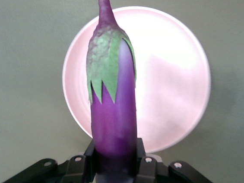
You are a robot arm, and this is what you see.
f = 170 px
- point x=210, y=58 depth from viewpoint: 219 mm
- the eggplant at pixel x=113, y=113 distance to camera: 115 mm
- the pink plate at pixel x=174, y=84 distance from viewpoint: 226 mm
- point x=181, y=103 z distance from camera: 225 mm
